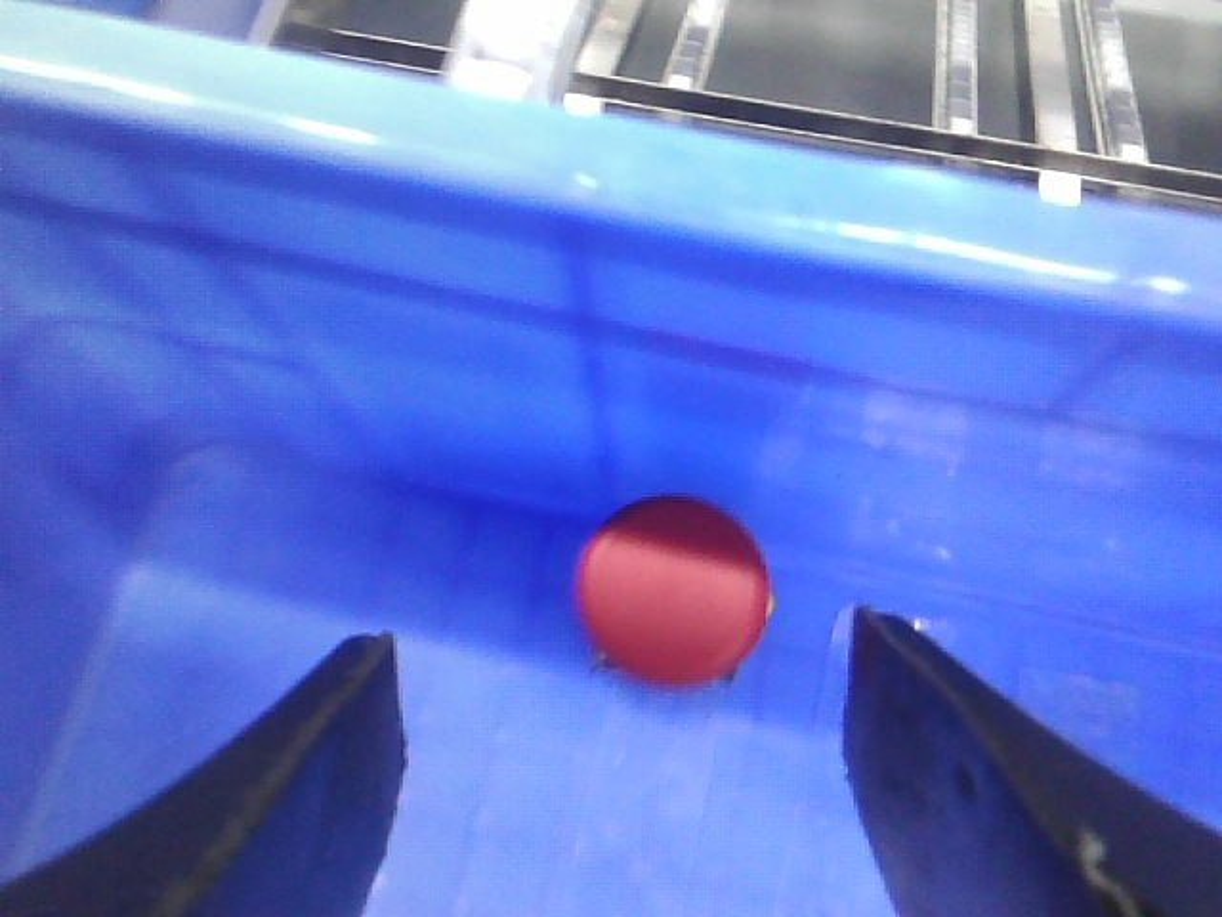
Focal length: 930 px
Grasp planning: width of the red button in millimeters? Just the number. 37
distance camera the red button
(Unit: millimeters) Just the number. 179
